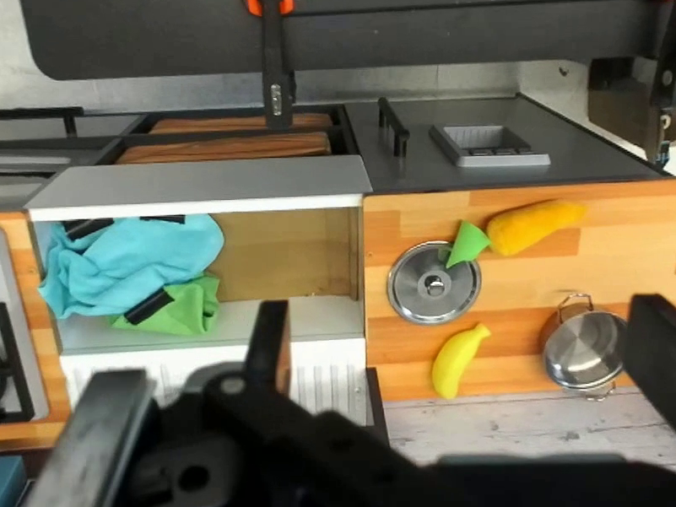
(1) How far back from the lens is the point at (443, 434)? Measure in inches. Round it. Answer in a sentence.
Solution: Along the camera's viewing axis, the point at (443, 434) is 27 inches out.
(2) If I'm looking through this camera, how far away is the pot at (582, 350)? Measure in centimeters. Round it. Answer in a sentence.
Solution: Along the camera's viewing axis, the pot at (582, 350) is 69 centimeters out.
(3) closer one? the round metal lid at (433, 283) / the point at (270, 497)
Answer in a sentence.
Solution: Out of the round metal lid at (433, 283) and the point at (270, 497), closest to the camera is the point at (270, 497).
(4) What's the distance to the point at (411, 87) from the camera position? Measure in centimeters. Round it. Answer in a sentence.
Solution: In this image, the depth of the point at (411, 87) is roughly 117 centimeters.
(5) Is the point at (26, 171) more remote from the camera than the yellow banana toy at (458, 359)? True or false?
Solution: True
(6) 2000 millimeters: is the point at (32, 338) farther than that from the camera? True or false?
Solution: False
